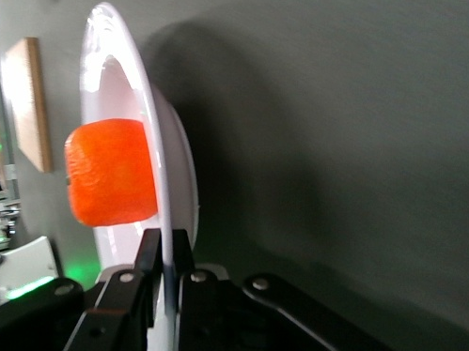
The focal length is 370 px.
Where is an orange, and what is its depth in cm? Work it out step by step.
Position in the image: (111, 181)
Endpoints: (100, 121), (116, 223)
Size in pixels = √((116 - 100)² + (223 - 121)²) = 103 px
Physical size ≈ 5.5 cm
Distance = focal length × physical size / size in pixels = 370 × 5.5 / 103 = 19.8 cm
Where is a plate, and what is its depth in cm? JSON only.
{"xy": [116, 87], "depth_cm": 23.9}
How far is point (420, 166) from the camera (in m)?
0.109
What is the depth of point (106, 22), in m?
0.190
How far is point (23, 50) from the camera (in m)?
0.654
